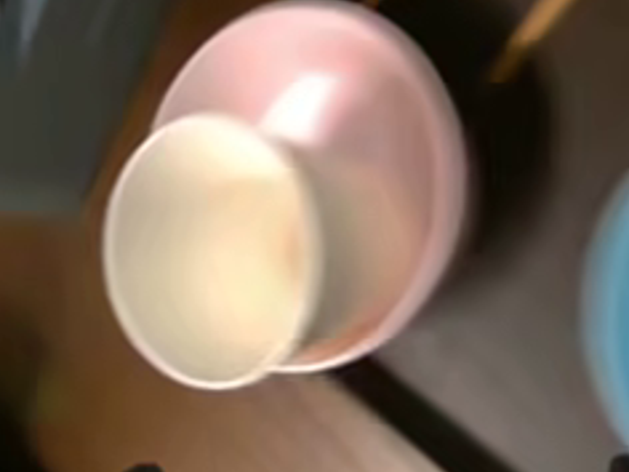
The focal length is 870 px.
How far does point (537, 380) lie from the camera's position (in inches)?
11.20

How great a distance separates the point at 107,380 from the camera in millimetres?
389

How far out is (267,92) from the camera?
1.036 feet

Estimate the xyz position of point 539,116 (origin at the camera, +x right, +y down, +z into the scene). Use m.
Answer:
(0.076, -0.040, 0.284)

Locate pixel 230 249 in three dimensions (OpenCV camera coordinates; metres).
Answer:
(-0.023, 0.004, 0.245)

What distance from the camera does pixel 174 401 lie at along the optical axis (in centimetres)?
37.0

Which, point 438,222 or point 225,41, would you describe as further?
point 225,41

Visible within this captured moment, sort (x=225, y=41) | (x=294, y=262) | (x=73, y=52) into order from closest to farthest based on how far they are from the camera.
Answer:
(x=294, y=262) < (x=225, y=41) < (x=73, y=52)

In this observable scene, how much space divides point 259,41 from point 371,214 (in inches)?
3.09

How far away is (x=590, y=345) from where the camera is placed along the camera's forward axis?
275 mm

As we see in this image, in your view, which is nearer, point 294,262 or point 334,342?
point 294,262

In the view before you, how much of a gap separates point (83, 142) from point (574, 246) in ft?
0.71

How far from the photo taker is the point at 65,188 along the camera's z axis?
38.7 cm

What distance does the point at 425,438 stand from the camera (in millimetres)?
306

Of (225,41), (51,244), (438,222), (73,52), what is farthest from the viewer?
(51,244)

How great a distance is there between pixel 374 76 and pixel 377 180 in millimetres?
37

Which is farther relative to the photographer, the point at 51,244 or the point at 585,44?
the point at 51,244

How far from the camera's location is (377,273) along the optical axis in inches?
10.19

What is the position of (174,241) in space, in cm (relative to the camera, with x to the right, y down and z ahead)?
(-4.0, 0.1, 25.6)

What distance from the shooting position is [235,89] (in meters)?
0.31

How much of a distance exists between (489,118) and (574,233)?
0.05 meters

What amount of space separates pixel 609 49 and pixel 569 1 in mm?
22

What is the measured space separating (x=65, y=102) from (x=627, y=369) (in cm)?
24.7
